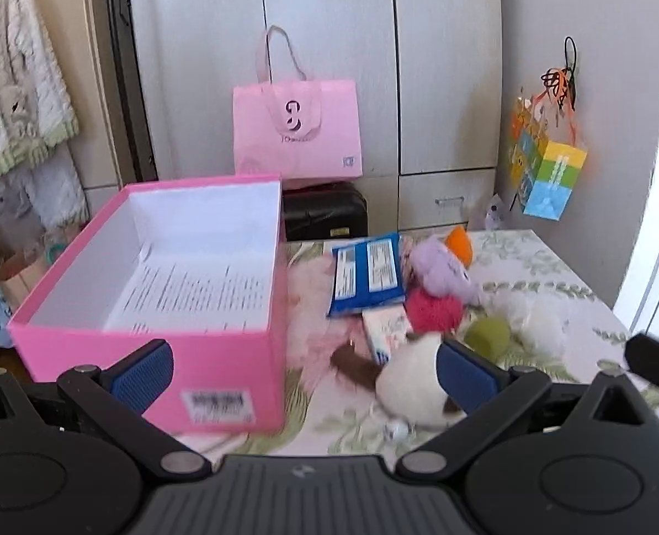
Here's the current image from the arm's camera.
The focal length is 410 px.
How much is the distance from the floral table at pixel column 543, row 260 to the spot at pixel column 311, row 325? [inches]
13.0 in

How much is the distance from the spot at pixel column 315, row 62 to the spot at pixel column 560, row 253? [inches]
31.9 in

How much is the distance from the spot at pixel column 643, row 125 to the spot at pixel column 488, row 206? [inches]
27.5 in

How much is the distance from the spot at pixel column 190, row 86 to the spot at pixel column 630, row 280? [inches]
45.6 in

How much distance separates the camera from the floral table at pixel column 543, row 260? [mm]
509 mm

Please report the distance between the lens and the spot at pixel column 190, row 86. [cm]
97.4 cm

